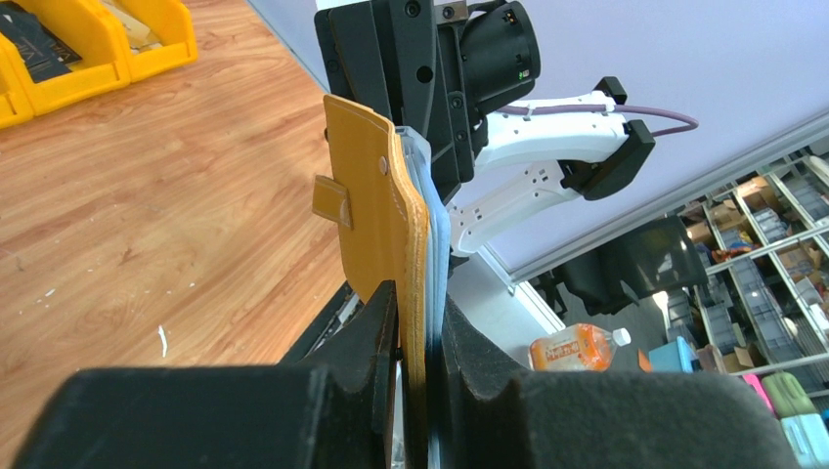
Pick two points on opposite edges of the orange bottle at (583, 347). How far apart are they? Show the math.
Actual size ≈ 17.4 cm
Opposite edges: (530, 347), (618, 347)
Size in pixels = 618 − 530 = 88 px
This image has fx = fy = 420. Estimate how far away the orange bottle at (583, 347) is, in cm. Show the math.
Distance = focal length × actual size ÷ size in pixels = 420 × 17.4 ÷ 88 = 83.0 cm
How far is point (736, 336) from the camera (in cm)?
433.4
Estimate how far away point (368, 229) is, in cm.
17.5
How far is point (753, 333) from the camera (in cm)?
427.3
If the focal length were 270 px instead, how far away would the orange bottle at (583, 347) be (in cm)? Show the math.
Distance = focal length × actual size ÷ size in pixels = 270 × 17.4 ÷ 88 = 53.4 cm
